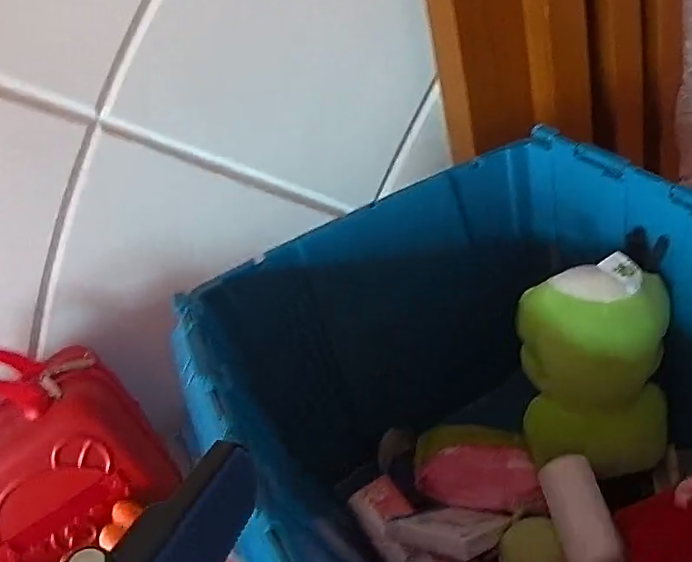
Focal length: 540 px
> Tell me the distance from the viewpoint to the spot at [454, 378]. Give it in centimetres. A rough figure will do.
61 cm, roughly.
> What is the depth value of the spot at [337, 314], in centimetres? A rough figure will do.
About 53 cm.
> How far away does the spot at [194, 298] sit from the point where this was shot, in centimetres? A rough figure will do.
Approximately 46 cm.
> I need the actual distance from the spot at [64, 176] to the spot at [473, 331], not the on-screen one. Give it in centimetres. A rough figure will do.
It comes to 52 cm.
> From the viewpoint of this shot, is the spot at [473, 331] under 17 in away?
No
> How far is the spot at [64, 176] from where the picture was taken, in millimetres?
Somewhere near 573 mm.
